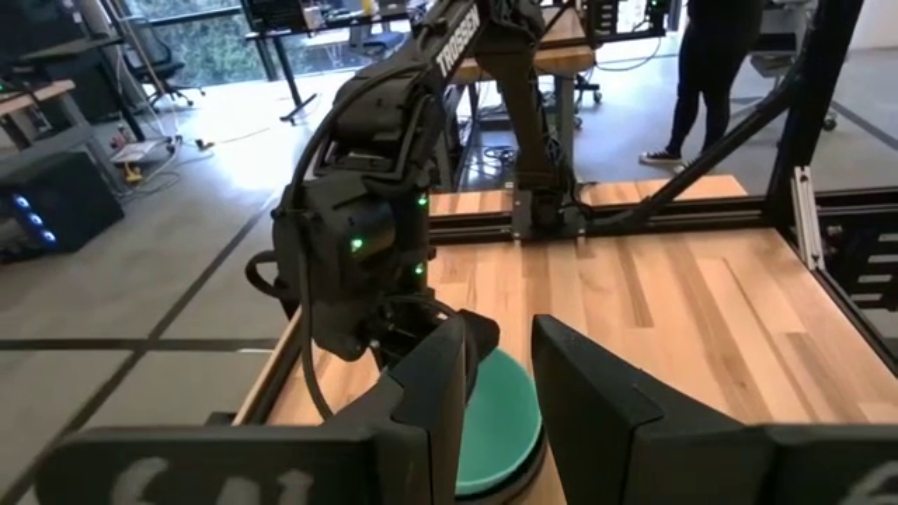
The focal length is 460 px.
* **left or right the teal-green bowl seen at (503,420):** Right.
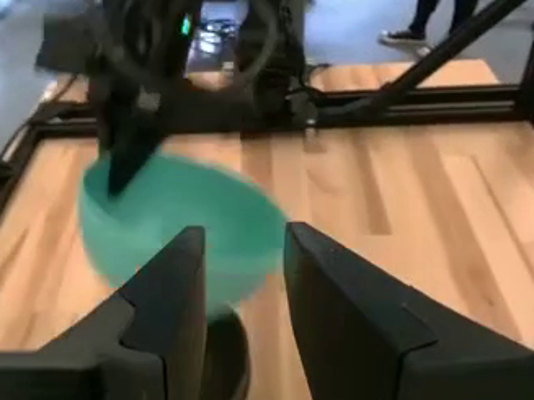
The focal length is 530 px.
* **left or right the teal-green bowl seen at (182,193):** Left.
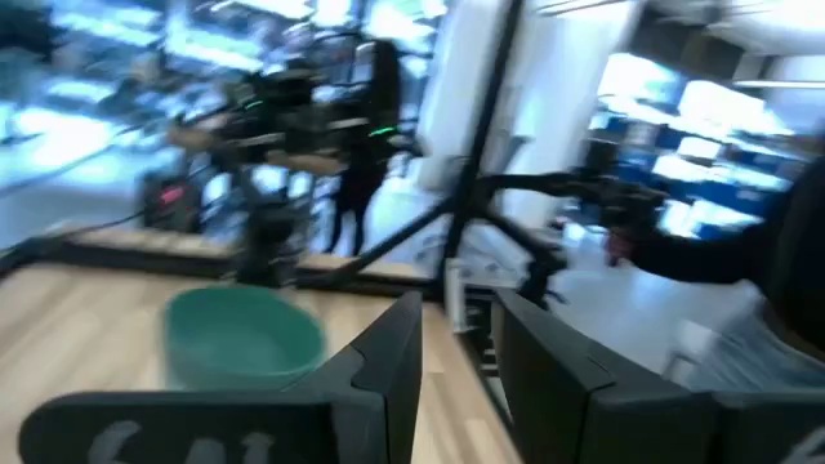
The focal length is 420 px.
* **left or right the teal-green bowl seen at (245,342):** Left.
